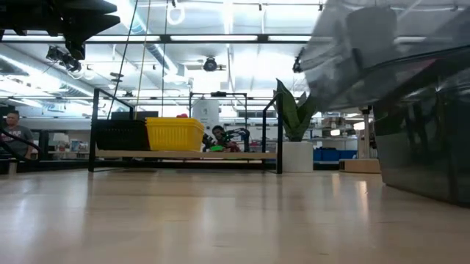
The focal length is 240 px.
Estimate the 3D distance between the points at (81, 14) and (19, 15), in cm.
8.0
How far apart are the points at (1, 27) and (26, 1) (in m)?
0.061
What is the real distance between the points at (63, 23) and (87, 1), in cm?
6.4
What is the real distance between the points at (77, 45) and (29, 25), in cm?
9.2
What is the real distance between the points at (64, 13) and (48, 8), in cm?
4.8
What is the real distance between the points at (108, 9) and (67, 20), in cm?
7.6
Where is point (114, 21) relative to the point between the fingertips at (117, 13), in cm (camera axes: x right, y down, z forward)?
-0.9, 1.0, 0.7
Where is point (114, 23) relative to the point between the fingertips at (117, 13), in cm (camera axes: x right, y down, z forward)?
-0.8, 1.3, 0.7
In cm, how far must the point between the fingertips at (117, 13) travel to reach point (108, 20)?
2.0
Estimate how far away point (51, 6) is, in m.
0.347
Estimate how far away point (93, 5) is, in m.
0.368
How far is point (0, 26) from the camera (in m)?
0.352
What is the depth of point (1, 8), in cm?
33.2
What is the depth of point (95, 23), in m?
0.402
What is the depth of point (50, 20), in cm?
36.5
